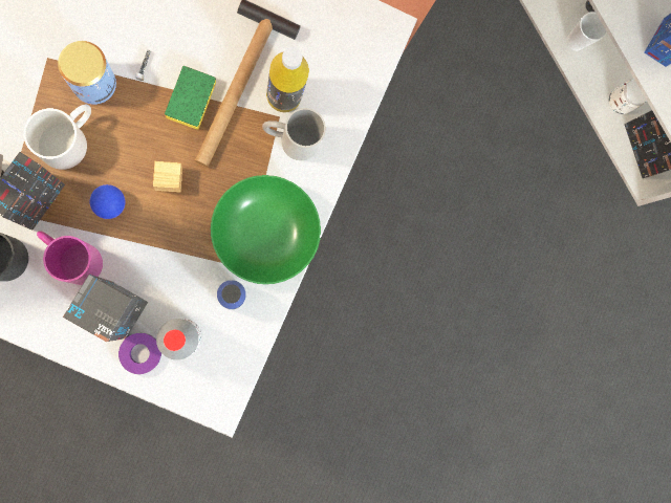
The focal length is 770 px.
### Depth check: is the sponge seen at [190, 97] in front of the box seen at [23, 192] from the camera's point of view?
No.

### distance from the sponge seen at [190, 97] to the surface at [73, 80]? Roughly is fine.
About 0.2 m.

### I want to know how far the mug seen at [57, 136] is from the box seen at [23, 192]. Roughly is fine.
About 0.2 m.

